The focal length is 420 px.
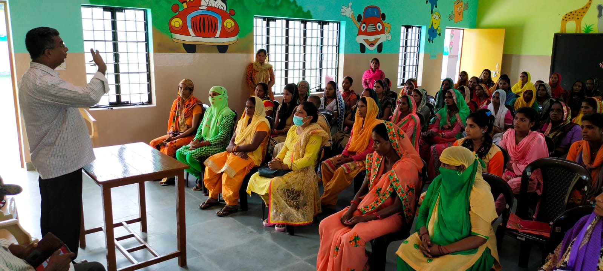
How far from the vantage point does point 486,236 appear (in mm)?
2307

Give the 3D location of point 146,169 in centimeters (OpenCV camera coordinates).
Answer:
(-106, 23, 283)

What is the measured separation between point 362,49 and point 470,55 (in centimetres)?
431

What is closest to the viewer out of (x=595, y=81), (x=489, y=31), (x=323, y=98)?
(x=323, y=98)

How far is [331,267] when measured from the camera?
2699 millimetres

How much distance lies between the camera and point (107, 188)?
104 inches

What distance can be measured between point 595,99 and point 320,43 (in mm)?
5287

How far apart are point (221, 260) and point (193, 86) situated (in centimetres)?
291

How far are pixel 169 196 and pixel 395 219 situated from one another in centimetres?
283

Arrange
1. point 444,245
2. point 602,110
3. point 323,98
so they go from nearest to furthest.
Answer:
point 444,245, point 602,110, point 323,98

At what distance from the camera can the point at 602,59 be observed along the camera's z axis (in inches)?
374

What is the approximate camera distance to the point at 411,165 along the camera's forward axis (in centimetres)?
278

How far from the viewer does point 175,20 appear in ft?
21.1

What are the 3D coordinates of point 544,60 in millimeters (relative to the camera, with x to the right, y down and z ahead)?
(6240, -1925, 10711)

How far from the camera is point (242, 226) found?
3.89 meters

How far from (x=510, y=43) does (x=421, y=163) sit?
1023 cm

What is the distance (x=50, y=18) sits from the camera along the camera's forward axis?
5.36 metres

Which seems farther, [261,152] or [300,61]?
[300,61]

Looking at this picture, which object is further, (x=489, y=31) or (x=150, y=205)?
(x=489, y=31)

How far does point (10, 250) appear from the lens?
1.89 m

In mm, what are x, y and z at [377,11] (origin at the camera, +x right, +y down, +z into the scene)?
(1736, -2816, 9469)

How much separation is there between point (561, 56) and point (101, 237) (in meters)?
10.9

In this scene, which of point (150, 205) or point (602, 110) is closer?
point (150, 205)
